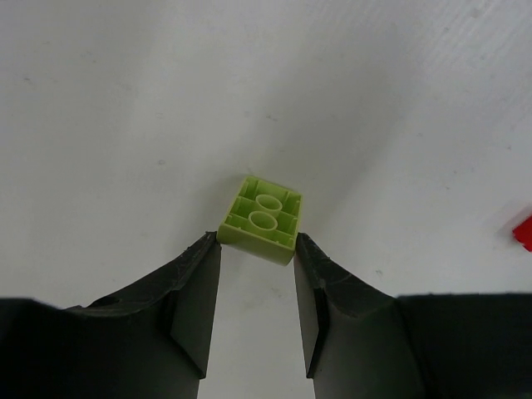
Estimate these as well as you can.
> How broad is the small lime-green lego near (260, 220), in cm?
roughly 3.0 cm
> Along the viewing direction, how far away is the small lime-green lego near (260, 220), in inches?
roughly 5.5 in
